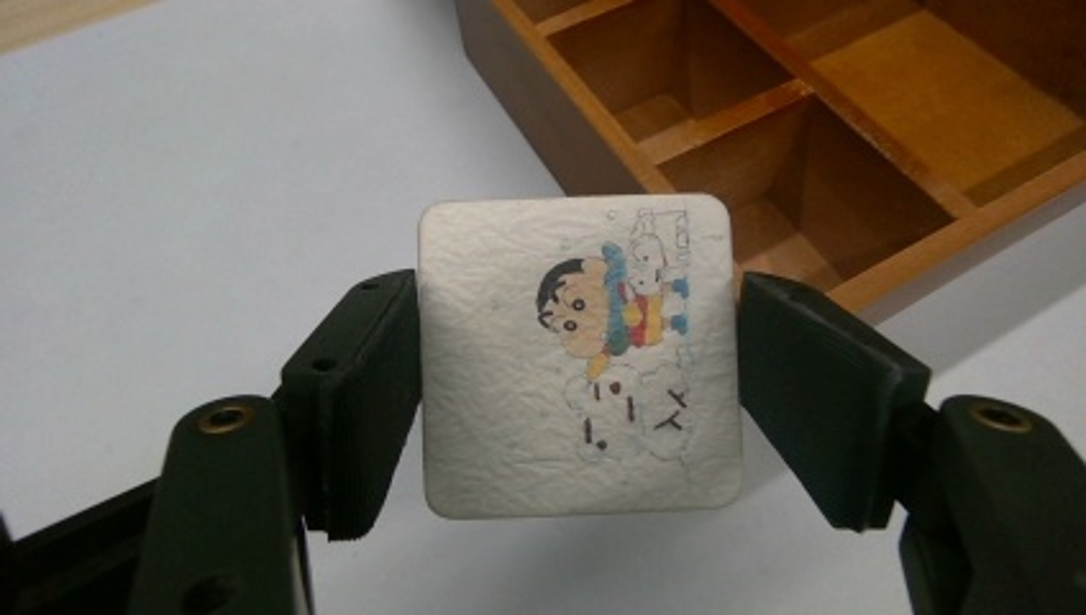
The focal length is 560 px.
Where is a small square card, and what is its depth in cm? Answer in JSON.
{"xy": [582, 385], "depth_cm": 9.2}
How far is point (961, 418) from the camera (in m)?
0.06
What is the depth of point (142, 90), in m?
0.25
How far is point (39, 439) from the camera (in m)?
0.18
